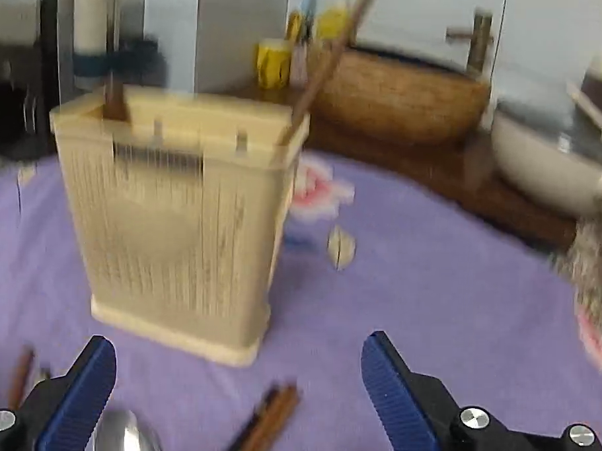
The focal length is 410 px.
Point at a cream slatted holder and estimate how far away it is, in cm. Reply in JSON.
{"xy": [184, 226], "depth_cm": 21.9}
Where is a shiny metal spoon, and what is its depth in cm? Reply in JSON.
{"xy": [129, 448], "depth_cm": 20.0}
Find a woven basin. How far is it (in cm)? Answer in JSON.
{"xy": [399, 94], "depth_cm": 59.8}
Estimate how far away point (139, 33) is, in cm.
84.4
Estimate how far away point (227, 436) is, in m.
0.223
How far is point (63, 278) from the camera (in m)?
0.327
